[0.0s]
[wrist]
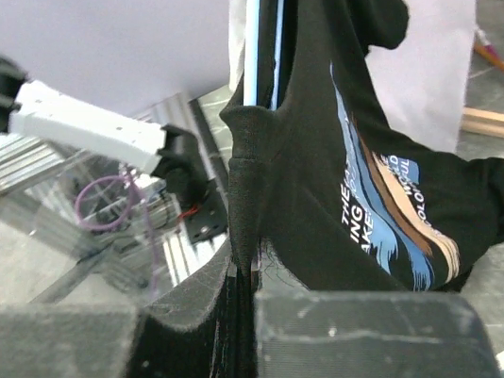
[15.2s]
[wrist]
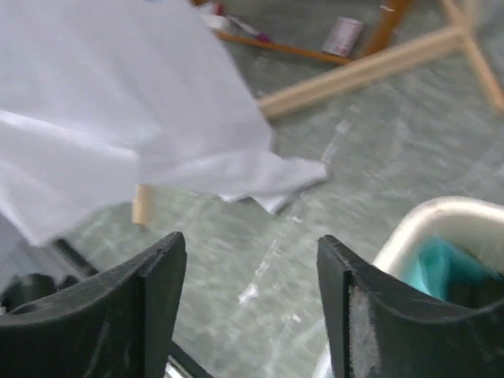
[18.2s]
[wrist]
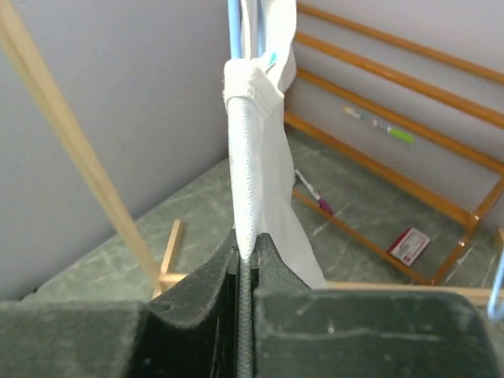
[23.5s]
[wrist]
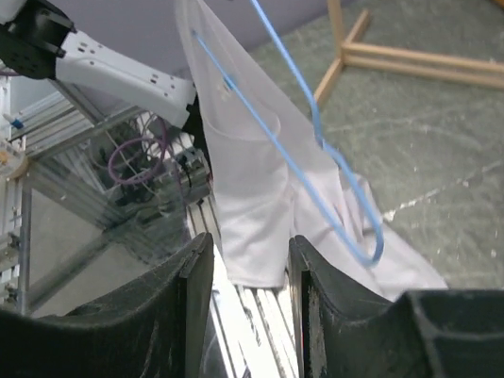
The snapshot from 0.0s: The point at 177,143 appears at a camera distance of 57.1 centimeters.
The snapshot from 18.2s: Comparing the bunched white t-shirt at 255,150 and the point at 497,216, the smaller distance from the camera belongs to the bunched white t-shirt at 255,150.
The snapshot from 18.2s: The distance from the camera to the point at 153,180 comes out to 76.8 centimeters.
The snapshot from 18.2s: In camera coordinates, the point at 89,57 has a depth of 54.9 centimeters.
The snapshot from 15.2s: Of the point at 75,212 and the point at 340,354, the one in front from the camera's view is the point at 340,354.
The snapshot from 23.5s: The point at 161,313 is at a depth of 7.7 centimeters.
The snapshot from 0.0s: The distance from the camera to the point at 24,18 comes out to 64.9 centimeters.
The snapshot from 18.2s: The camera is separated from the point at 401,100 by 63.0 centimeters.
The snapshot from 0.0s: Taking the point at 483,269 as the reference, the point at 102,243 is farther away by 77.9 centimeters.
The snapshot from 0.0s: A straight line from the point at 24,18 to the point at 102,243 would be 79.4 centimeters long.
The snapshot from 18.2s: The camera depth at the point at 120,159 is 68.4 centimeters.
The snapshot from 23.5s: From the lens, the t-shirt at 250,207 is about 57.8 centimeters away.
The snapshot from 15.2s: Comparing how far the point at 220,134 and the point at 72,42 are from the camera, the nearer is the point at 72,42.
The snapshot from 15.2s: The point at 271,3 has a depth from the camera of 76.9 centimeters.
